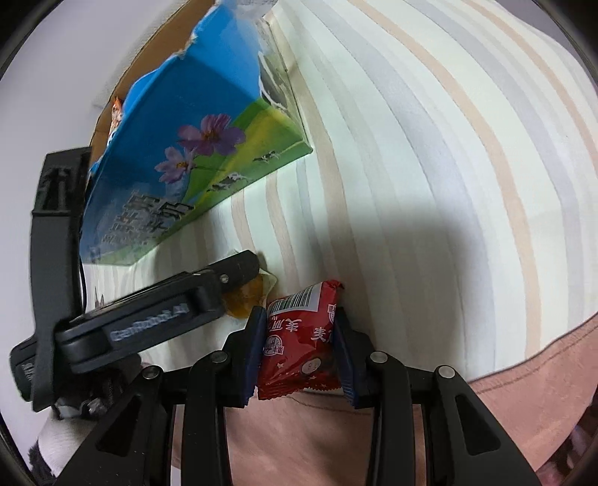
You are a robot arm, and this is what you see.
What depth would a depth sensor at the camera report for the jelly at pixel (247, 297) in meters?
approximately 0.149 metres
Tell me if the red snack packet at pixel (299, 344) is nearer to the camera than 0.2 metres.
yes
does pixel (185, 263) exceed 0.09 metres in distance from the camera
yes
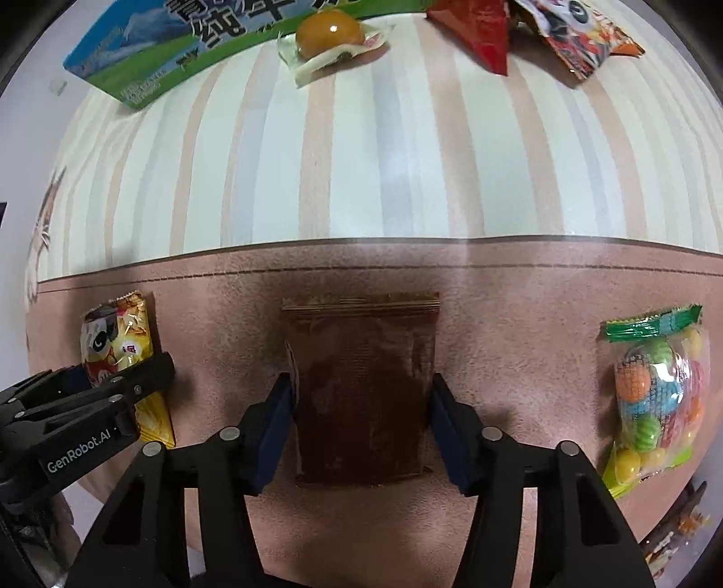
What depth would a depth sensor at the camera report for the brown packet at pixel (361, 388) in meters?
approximately 0.104 metres
Tell me if pixel (166, 209) is nearer to the camera than 0.3 metres.
yes
does pixel (470, 289) exceed 0.27 metres in distance from the camera
no
